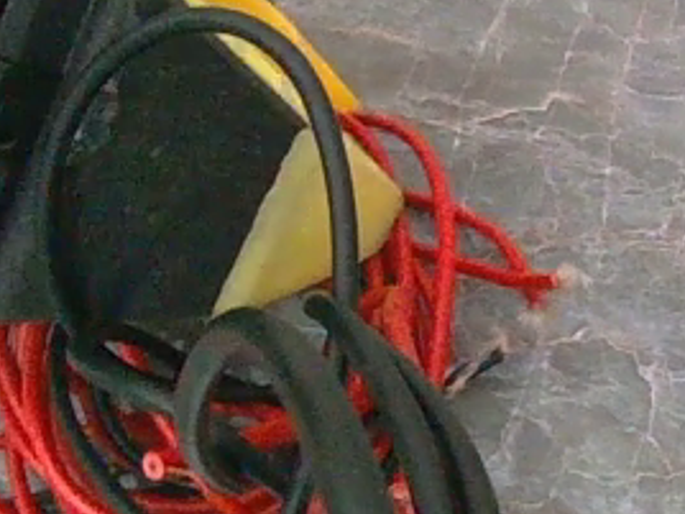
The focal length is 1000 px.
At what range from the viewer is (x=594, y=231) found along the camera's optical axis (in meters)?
0.20

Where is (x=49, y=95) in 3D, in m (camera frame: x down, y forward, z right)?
(-0.023, 0.150, -0.042)

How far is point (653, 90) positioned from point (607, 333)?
0.197 feet

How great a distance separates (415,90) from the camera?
0.24 meters

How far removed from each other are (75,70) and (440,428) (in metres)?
0.09

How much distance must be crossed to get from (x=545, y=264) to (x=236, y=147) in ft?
0.26

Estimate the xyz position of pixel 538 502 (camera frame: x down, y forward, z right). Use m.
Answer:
(0.045, 0.183, 0.036)

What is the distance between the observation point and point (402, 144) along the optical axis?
23.1cm

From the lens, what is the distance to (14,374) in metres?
0.19

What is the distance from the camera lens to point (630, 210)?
0.669 feet

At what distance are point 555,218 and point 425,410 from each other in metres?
0.13

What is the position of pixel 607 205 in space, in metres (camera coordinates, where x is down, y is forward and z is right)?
(-0.011, 0.207, 0.056)

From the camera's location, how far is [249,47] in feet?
0.52

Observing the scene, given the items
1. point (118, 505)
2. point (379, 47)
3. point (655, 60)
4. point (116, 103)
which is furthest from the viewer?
point (379, 47)

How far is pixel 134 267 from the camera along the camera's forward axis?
6.24 inches

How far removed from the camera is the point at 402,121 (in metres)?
0.23

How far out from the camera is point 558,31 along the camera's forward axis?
0.23 m

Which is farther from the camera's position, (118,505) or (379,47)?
(379,47)

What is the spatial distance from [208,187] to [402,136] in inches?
2.78

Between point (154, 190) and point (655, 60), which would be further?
point (655, 60)

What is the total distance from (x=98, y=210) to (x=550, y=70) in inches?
4.64

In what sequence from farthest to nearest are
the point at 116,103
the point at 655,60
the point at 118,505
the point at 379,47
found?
1. the point at 379,47
2. the point at 655,60
3. the point at 118,505
4. the point at 116,103
